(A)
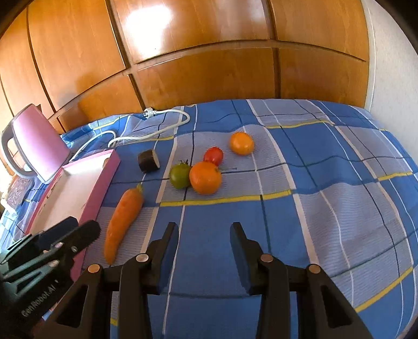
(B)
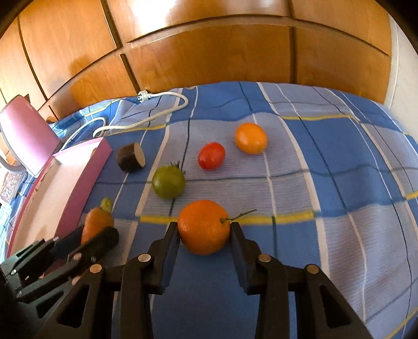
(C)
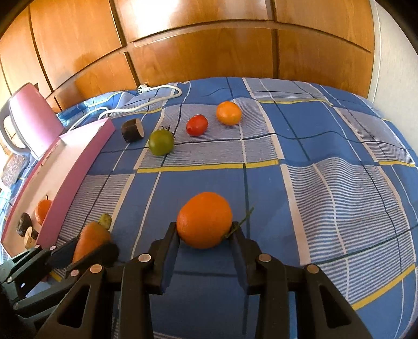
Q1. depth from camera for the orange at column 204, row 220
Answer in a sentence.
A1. It's 9.7 centimetres away.

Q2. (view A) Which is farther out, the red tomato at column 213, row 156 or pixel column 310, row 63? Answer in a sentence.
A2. Pixel column 310, row 63 is further.

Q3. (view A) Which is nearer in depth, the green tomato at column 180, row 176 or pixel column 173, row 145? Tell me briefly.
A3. Going with the green tomato at column 180, row 176.

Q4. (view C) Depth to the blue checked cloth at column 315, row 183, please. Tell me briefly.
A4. Around 13.6 centimetres.

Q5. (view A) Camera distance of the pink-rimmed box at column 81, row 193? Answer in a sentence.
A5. The pink-rimmed box at column 81, row 193 sits about 24.4 centimetres away.

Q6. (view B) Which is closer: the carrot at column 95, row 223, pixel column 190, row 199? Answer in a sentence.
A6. The carrot at column 95, row 223 is the nearer one.

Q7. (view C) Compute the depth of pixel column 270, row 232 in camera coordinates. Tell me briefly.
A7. Looks like 11.5 centimetres.

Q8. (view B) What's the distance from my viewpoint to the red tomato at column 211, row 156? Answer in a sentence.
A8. The camera is 16.6 centimetres from the red tomato at column 211, row 156.

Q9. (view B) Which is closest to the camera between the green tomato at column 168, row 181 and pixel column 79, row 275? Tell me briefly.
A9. Should be pixel column 79, row 275.

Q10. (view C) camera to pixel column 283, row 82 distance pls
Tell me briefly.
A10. Close to 33.3 centimetres.

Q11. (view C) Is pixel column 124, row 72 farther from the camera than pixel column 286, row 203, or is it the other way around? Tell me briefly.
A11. Pixel column 124, row 72, by depth.

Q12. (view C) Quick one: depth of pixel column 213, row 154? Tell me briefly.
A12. Estimated at 19.0 centimetres.

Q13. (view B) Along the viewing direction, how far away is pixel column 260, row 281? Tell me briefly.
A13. Estimated at 6.1 centimetres.

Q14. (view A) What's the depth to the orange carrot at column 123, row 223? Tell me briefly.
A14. Roughly 16.9 centimetres from the viewpoint.

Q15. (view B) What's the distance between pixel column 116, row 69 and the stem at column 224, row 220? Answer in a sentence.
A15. It's about 43.9 centimetres.

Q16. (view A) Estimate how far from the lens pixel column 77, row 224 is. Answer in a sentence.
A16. The camera is 13.2 centimetres from pixel column 77, row 224.

